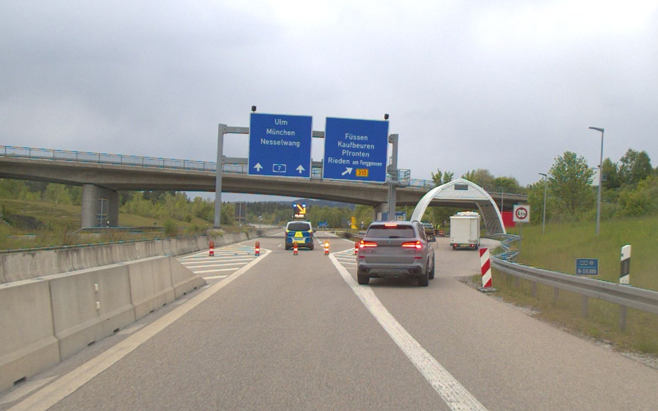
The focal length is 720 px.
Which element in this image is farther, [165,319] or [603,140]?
[603,140]

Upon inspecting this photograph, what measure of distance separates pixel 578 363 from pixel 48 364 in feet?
19.4

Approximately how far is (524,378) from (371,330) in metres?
3.92

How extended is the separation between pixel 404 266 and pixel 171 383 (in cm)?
1208

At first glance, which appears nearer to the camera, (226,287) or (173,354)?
(173,354)

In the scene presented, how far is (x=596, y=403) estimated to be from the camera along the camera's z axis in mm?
6295

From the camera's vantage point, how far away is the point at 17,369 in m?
6.80

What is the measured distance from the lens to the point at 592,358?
8.53 m

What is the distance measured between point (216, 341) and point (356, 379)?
3.00 m

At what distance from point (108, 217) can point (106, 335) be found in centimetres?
7400

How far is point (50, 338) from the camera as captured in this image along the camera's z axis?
786cm

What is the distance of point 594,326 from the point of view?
1118 centimetres

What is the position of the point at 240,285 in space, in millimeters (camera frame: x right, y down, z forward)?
(-2411, 2068, 19502)

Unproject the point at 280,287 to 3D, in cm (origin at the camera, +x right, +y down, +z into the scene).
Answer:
(-128, 205, 1887)

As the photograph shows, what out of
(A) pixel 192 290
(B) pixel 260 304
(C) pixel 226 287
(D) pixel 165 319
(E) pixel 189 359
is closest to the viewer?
(E) pixel 189 359

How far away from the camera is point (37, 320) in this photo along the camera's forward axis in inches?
298

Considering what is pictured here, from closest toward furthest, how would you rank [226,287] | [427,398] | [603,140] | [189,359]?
[427,398] < [189,359] < [226,287] < [603,140]

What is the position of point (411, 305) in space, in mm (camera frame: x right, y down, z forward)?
(1701, 1969, 14636)

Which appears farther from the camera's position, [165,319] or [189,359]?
[165,319]

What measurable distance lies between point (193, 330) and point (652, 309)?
6629 mm

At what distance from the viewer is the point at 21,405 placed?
20.2 feet

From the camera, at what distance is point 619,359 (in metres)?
8.51

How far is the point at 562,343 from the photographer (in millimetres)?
9691
